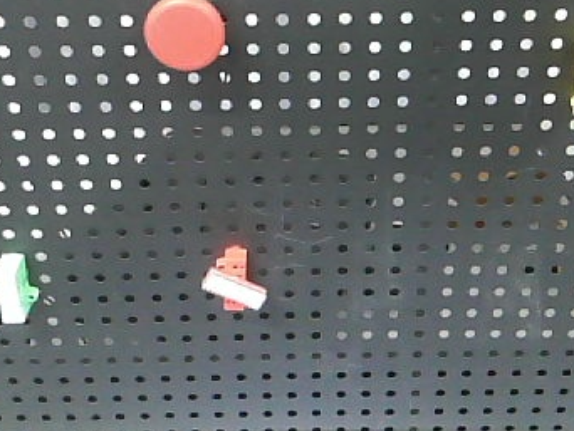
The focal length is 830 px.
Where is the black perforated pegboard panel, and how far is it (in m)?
(158, 113), 0.439 m
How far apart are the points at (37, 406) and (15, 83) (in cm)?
22.7
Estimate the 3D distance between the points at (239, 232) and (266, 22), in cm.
12.7
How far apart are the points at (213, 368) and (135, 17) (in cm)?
23.1
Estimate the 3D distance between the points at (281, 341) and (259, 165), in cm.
12.4
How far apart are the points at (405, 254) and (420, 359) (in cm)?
8.0
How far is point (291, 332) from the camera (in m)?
0.507
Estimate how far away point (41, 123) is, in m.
0.439
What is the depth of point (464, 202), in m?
0.469
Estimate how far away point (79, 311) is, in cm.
49.7
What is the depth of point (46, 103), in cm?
43.4
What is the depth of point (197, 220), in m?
0.470
